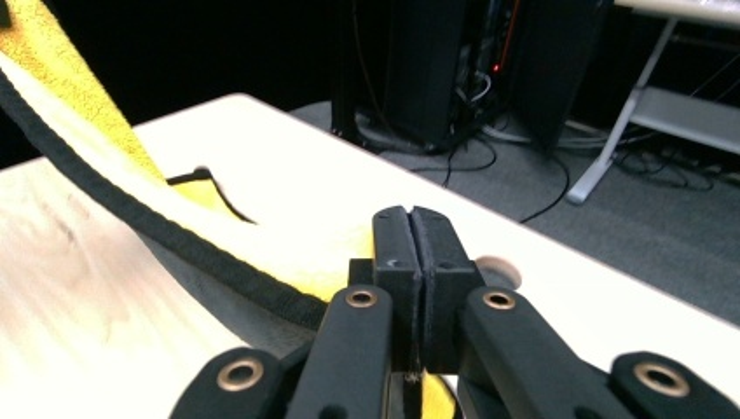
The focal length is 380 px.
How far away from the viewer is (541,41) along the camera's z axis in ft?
5.36

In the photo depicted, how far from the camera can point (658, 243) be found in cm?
146.0

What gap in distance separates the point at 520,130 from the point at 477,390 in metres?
2.19

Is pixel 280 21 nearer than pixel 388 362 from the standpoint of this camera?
No

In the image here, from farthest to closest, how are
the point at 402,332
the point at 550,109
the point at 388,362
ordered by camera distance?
the point at 550,109, the point at 402,332, the point at 388,362

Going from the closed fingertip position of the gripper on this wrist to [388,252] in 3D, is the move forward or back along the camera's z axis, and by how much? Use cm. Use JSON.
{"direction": "back", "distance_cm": 3.1}

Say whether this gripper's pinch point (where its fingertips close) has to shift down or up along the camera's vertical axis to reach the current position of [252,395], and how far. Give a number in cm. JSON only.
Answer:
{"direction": "down", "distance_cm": 1.7}

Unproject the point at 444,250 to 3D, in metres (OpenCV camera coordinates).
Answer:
(0.016, 0.009, 0.081)

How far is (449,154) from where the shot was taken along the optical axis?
6.354 ft

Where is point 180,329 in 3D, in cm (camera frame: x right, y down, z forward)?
(-15.6, 9.9, 31.2)

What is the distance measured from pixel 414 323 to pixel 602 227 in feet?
5.66

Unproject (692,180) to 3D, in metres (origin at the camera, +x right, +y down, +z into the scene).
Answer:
(1.538, -0.136, 1.794)

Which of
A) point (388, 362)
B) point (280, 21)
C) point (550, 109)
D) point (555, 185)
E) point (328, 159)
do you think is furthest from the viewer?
point (555, 185)

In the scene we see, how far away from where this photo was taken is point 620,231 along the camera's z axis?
1.51m

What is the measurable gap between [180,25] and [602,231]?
169.1 centimetres

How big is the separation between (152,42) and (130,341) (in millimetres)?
1112

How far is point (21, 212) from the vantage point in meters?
0.42

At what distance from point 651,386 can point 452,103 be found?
68.47 inches

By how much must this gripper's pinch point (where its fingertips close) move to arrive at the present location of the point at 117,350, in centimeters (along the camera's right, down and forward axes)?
(-20.7, 10.4, 18.4)

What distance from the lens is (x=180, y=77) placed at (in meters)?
1.23

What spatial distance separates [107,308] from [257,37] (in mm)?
1299

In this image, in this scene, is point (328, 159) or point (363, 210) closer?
point (363, 210)

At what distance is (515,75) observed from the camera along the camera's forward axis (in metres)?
1.91

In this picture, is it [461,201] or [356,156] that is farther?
[356,156]

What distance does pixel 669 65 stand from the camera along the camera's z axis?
1.67 metres

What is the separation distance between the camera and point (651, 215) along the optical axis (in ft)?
5.23

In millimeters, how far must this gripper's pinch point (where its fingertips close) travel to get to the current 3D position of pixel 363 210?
324
